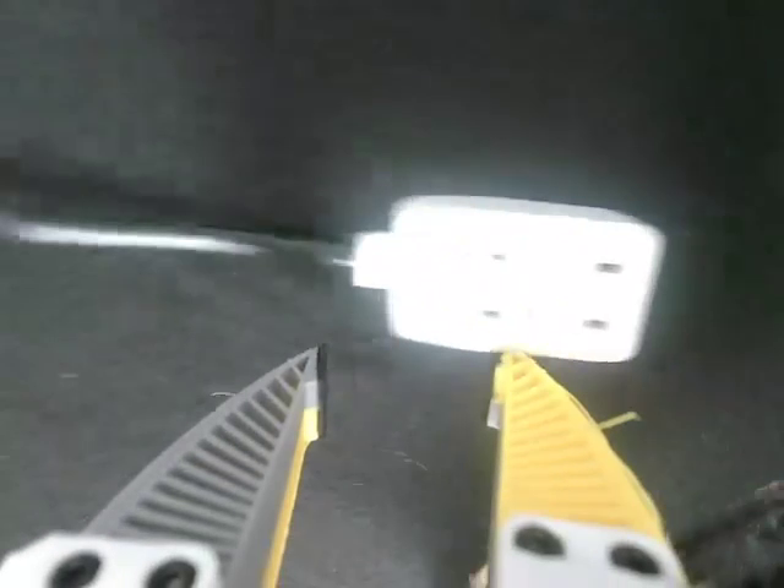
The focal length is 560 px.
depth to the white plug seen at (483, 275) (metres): 0.134
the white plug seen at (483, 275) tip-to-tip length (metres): 0.075
